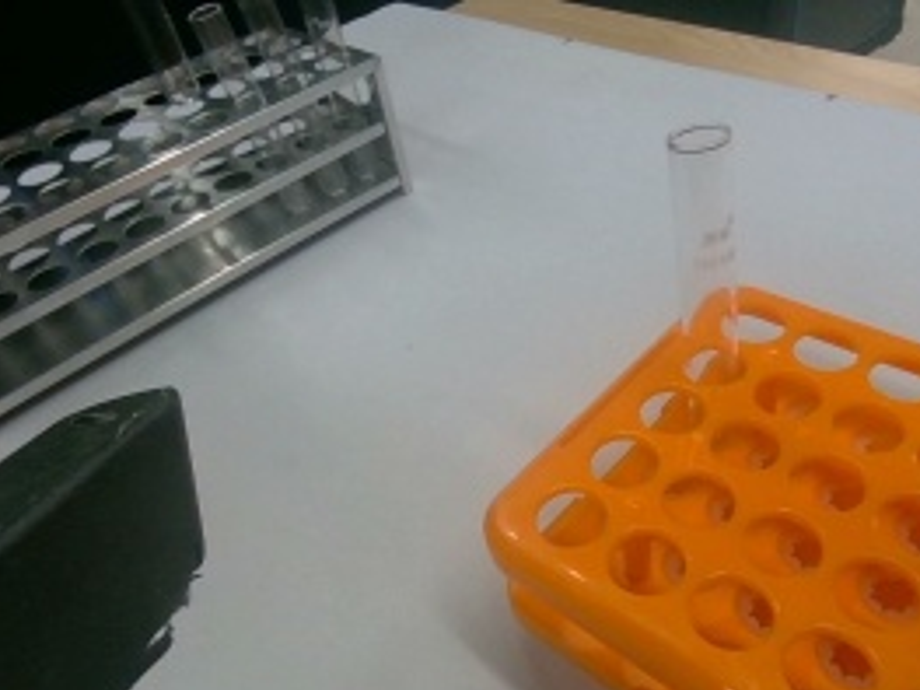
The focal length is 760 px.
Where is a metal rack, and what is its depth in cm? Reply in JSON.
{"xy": [194, 201], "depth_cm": 34.7}
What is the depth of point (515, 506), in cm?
19.5
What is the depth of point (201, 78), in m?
0.378
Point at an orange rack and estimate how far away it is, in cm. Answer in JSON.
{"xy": [708, 527], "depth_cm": 18.6}
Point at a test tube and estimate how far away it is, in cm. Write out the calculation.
Pixel: (697, 148)
Endpoints: (677, 244), (733, 241)
Apparent size = √((733 − 677)² + (244 − 241)²) = 56 px
Physical size ≈ 1.4 cm
Distance from the camera = focal length × physical size / apparent size = 760 × 1.4 / 56 = 19.0 cm
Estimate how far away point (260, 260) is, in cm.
37.4
